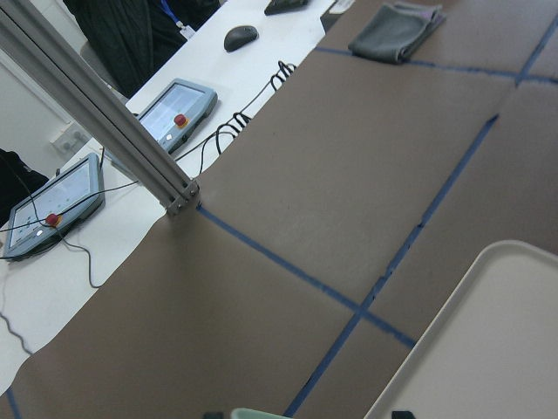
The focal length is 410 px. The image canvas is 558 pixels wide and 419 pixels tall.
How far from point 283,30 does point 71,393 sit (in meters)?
0.97

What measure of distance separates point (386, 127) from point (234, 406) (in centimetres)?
43.8

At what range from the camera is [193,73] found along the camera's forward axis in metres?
1.19

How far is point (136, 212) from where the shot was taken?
3.117 ft

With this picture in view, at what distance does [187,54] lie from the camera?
4.221ft

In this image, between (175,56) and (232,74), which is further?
(175,56)

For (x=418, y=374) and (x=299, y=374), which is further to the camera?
(x=299, y=374)

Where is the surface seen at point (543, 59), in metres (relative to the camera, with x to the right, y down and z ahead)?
(0.371, -0.214, 0.567)

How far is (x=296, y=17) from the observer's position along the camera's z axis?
1.12 metres

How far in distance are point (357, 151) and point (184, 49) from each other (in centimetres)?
93.1

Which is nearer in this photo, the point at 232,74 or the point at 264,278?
the point at 264,278

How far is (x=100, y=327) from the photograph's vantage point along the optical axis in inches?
24.65

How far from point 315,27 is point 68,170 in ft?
2.56

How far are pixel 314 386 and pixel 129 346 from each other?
0.29m

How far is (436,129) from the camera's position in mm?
576

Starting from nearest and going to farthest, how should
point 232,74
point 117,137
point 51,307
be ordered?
point 117,137
point 51,307
point 232,74

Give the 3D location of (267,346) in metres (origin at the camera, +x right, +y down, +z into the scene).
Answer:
(-0.015, 0.163, 0.491)

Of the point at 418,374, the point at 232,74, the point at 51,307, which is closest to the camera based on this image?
the point at 418,374

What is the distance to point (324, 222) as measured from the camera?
562 millimetres

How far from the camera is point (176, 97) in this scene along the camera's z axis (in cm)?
109.5

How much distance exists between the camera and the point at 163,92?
1137mm

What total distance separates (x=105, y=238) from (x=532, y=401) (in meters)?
0.86

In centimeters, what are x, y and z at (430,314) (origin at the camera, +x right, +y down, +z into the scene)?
(16.1, 10.9, 43.2)
